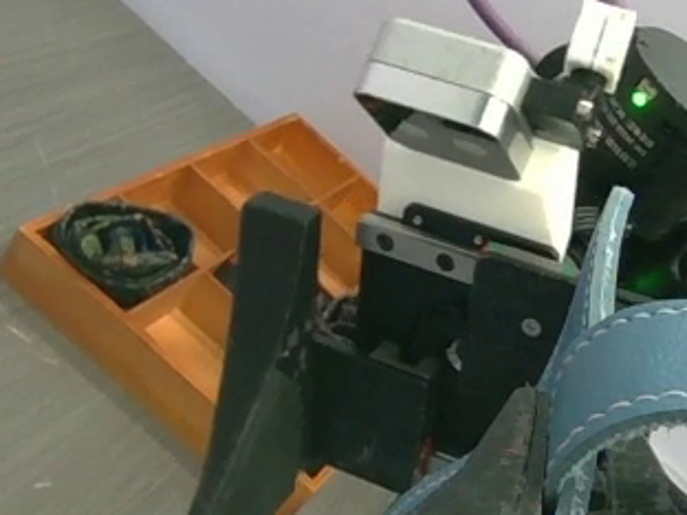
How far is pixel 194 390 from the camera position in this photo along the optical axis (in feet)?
2.219

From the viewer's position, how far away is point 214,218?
32.53 inches

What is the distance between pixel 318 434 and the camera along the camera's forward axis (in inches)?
12.77

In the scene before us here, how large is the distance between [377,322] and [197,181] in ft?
1.779

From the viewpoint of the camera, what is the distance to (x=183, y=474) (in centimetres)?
67.8

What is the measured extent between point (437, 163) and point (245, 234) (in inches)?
2.27

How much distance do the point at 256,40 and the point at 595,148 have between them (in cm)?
73.1

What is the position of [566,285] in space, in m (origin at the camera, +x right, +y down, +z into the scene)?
(0.062, 0.008, 0.258)

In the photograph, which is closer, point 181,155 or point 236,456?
point 236,456

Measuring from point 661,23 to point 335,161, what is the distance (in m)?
0.338

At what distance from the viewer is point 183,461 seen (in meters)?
0.686

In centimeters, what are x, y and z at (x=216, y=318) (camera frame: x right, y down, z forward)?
(-8.9, 4.6, 75.3)

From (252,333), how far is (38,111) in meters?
0.624

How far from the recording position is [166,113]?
943 mm

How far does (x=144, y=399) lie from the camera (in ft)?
2.290

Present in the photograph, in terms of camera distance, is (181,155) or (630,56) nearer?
(630,56)

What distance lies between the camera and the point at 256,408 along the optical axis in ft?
0.927

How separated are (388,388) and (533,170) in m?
0.086

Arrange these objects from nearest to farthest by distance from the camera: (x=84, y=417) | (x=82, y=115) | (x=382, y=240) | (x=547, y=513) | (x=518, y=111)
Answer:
(x=547, y=513) → (x=518, y=111) → (x=382, y=240) → (x=84, y=417) → (x=82, y=115)

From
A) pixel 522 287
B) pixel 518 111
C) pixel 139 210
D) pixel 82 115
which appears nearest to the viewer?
pixel 518 111

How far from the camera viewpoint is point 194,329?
2.489 feet

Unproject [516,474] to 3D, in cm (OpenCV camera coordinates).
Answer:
(1.9, 2.4, 10.2)
